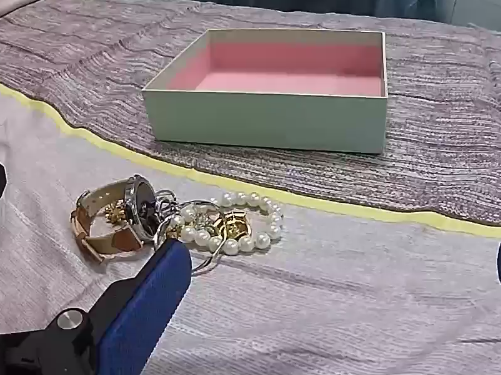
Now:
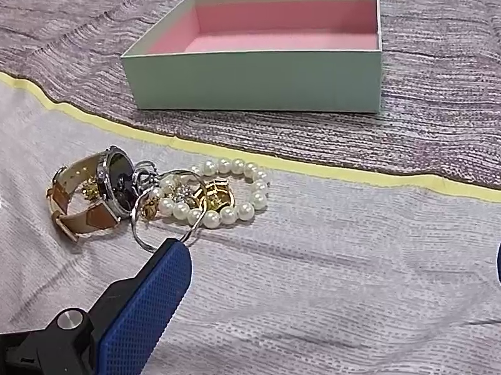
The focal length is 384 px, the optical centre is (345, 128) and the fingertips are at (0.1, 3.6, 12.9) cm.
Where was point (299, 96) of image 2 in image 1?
[309, 136]
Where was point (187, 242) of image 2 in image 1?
[208, 266]
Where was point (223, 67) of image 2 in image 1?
[240, 108]
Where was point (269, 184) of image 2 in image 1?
[283, 217]
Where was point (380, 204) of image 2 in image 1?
[383, 237]
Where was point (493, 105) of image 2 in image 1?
[488, 148]
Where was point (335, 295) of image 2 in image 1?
[343, 316]
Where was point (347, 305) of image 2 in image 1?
[355, 325]
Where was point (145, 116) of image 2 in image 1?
[163, 148]
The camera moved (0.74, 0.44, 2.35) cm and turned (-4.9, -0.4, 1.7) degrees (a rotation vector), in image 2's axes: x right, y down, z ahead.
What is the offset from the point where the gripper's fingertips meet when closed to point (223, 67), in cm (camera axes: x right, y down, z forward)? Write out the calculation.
Same point in image 1: (240, 108)
Lens distortion: too large to triangulate
Estimated depth ≈ 25.2 cm
Right of the camera ≈ -8.4 cm
Down from the camera ≈ -4.2 cm
From the fingertips = (right, down, depth) - fingertips = (-8.4, -4.2, 25.2) - (0.1, 3.6, 12.9) = (-8.5, -7.8, 12.3) cm
Between the fingers? no
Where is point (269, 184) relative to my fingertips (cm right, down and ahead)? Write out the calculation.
Same point in image 1: (283, 217)
Lens distortion: small
With the camera's turn undone = (283, 217) rotated by (4.9, 0.4, -1.7) degrees = (289, 185)
Shift in x = 289 - 269 = 20 px
Pixels from centre = 289 - 345 = -56 px
Depth = (focal length * move right - pixels from centre * move ahead) / shift = (384 * 0.74 - (-56) * 2.35) / 20 = (284.16 - (-131.6)) / 20 = 415.76 / 20 = 20.8 cm
Right of the camera = (x - centre x) * depth / focal length = (269 - 345) * 20.8 / 384 = -4.1 cm
Down from the camera = (y - centre y) * depth / focal length = (184 - 128) * 20.8 / 384 = 3.0 cm
From the fingertips = (right, down, depth) - fingertips = (-4.1, 3.0, 20.8) - (0.1, 3.6, 12.9) = (-4.2, -0.6, 7.9) cm
Between the fingers? no
